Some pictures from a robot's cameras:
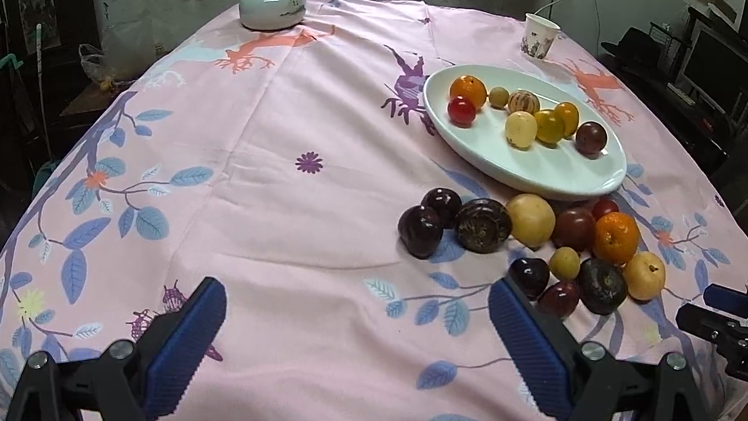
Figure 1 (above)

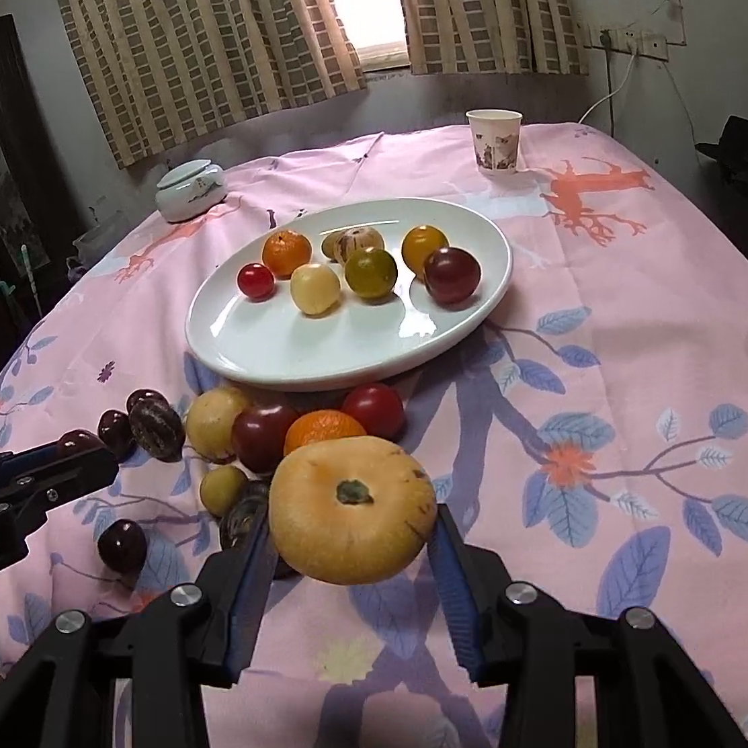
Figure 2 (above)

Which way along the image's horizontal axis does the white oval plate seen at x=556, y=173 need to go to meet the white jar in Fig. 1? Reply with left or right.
left

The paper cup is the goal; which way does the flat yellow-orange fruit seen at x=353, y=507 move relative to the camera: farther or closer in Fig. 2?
farther

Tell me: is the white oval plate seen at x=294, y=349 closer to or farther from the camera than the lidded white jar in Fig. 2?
closer

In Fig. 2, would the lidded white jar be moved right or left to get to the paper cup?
right

